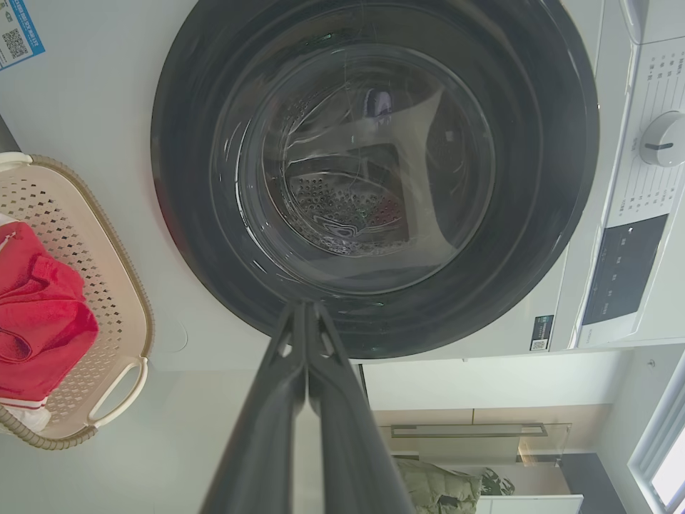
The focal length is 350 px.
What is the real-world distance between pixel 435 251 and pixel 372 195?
3.84 inches

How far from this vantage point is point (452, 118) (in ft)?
1.175

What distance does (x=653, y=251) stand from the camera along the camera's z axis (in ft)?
1.531

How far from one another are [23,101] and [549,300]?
0.643m

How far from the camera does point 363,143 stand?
0.386 metres

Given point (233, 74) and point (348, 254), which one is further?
point (348, 254)

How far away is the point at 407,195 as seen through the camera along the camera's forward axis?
40.7 centimetres

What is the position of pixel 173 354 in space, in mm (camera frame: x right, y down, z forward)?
(-248, 145, 484)

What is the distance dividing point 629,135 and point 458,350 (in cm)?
30.7

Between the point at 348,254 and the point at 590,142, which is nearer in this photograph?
the point at 590,142

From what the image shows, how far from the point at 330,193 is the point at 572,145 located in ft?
0.758

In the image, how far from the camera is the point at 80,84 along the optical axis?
31.0 cm

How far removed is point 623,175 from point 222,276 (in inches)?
17.71

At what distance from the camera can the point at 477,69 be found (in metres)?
0.322

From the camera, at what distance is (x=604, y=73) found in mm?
347

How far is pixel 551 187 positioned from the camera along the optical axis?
35.2cm

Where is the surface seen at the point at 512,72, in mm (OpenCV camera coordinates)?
(143, -155, 315)

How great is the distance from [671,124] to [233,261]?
469mm

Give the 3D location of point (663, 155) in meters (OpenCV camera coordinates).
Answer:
(0.328, -0.103, 0.386)

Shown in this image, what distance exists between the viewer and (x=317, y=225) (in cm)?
42.6
